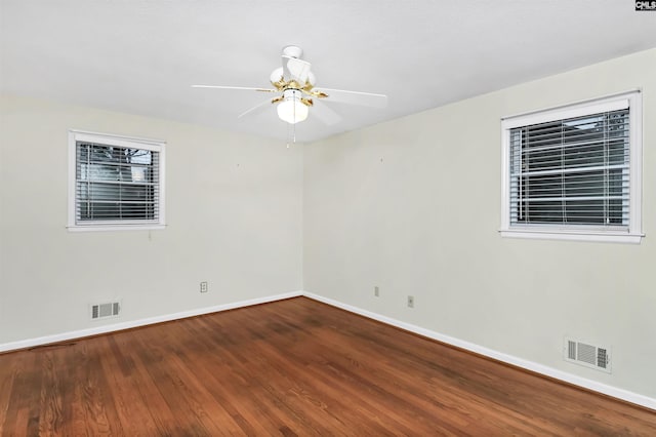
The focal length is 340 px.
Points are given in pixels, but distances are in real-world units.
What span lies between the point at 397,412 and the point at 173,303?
312 cm

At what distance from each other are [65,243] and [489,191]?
4.30 meters

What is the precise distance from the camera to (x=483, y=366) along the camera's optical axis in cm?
302

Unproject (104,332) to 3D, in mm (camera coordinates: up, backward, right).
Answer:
(-1262, -3793, -2472)

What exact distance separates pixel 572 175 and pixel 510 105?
0.81 metres

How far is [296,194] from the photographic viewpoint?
216 inches

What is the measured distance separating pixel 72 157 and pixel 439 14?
12.3ft

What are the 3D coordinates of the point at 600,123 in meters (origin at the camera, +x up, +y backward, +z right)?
(0.73, -2.63, 2.09)

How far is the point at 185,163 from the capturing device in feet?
14.3

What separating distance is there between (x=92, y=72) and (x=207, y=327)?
280 cm

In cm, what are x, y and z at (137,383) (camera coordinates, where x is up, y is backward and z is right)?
(-130, -272, -151)

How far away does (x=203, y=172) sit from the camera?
450 cm

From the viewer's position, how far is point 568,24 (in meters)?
2.05

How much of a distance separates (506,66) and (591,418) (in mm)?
2537

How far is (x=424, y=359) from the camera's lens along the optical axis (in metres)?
3.17

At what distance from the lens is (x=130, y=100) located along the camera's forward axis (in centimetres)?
343

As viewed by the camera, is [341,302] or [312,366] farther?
[341,302]

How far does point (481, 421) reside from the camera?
223cm

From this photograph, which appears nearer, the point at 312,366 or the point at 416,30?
the point at 416,30

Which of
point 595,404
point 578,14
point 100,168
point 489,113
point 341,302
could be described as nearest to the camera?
point 578,14

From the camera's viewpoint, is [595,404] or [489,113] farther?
[489,113]

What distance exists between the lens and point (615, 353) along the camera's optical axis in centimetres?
252

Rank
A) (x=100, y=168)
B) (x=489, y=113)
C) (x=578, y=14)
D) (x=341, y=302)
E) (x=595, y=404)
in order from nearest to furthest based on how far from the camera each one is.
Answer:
(x=578, y=14) → (x=595, y=404) → (x=489, y=113) → (x=100, y=168) → (x=341, y=302)
